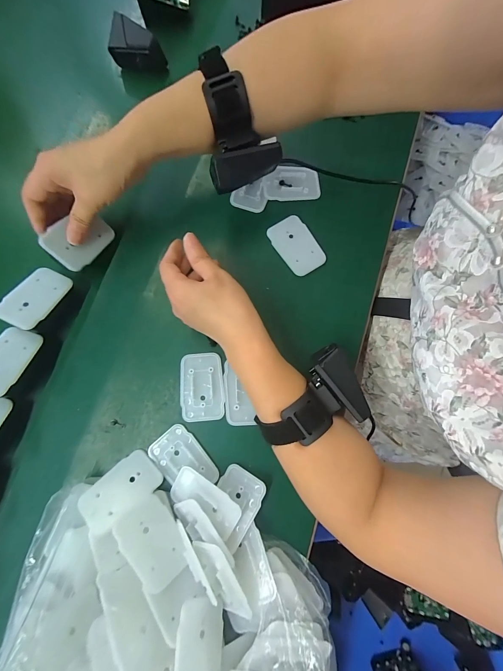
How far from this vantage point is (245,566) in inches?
9.86

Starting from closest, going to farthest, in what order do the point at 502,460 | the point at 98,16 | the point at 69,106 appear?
the point at 502,460 < the point at 98,16 < the point at 69,106

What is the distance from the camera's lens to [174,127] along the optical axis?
0.249 m

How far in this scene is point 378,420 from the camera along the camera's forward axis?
1.296 feet

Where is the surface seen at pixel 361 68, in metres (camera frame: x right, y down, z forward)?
(0.087, -0.211, 0.227)

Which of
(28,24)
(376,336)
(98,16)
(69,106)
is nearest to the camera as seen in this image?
(376,336)

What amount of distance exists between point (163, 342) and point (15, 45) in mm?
732

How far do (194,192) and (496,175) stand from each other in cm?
29.4

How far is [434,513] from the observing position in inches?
7.90

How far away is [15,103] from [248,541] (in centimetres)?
96.1

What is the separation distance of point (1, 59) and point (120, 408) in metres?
0.774

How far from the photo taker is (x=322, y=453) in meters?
0.226

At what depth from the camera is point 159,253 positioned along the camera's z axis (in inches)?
13.75

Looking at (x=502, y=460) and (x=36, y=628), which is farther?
(x=36, y=628)

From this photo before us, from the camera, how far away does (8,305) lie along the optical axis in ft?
0.915

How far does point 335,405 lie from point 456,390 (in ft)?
0.294

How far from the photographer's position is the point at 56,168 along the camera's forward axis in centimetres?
25.3

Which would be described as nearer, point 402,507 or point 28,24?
point 402,507

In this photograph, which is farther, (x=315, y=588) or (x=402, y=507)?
(x=315, y=588)

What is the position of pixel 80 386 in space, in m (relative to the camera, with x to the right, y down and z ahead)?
(-0.181, 0.054, 0.298)

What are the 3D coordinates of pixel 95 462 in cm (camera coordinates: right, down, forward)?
(-15.4, 12.5, 27.6)

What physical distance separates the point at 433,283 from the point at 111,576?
0.364 metres

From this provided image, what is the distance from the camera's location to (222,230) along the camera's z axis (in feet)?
1.190
